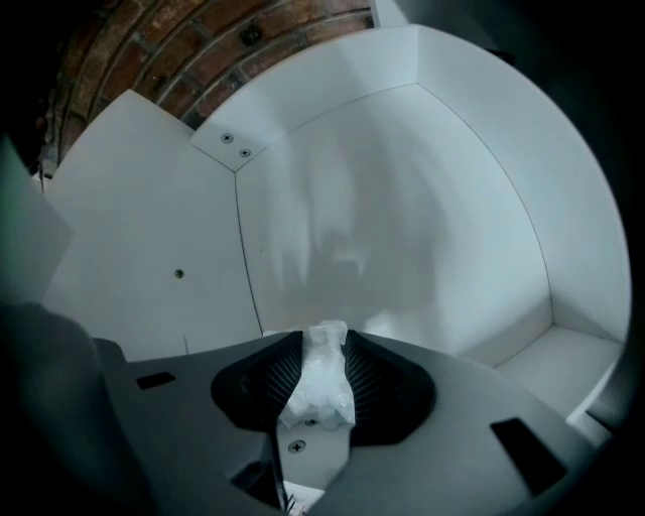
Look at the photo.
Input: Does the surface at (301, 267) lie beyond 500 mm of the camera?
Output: no
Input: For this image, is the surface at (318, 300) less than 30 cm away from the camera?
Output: yes
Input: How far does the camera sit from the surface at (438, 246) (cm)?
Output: roughly 15 cm
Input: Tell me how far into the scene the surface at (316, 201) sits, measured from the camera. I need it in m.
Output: roughly 0.20 m
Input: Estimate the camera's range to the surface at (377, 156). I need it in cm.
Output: roughly 17 cm
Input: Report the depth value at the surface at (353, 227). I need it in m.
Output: roughly 0.18 m
